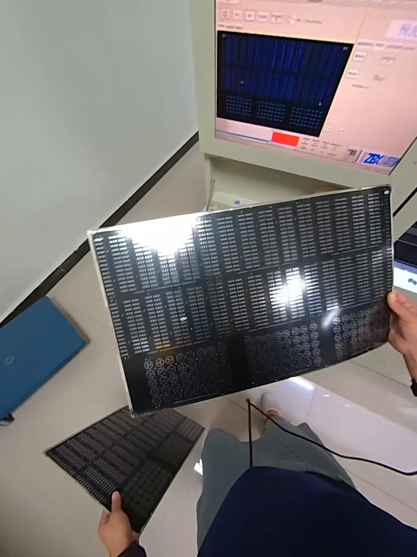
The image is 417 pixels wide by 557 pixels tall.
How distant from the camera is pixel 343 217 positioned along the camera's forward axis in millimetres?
383

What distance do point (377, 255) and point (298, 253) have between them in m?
0.17

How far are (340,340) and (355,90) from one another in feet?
1.47

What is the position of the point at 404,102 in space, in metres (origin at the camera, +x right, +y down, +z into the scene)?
(0.339, -0.304, 0.387)

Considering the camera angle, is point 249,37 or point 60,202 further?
point 60,202

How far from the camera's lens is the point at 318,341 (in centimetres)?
40.0

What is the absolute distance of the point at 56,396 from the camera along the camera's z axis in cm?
122.7

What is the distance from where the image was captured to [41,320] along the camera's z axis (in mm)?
1332

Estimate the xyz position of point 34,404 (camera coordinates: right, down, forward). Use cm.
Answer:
(-91.3, 66.2, 117.9)

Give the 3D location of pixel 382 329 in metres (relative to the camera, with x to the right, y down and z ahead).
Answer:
(0.341, 0.100, 0.439)

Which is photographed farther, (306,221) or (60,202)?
(60,202)

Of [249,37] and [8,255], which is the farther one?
[8,255]

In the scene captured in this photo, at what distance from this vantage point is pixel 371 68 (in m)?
0.37

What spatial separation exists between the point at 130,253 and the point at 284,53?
448 millimetres

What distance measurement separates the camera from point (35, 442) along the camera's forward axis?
1.13 meters

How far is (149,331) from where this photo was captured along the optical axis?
36.1cm

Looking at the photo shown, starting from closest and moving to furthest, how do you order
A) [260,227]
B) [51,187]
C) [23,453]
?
[260,227]
[23,453]
[51,187]

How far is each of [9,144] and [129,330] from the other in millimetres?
1566

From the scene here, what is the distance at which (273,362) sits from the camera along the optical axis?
0.39 m

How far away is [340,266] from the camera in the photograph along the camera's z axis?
1.291 feet

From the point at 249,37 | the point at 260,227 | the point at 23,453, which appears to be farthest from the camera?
the point at 23,453

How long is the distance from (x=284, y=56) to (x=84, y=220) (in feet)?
5.56

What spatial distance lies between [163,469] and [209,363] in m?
0.47
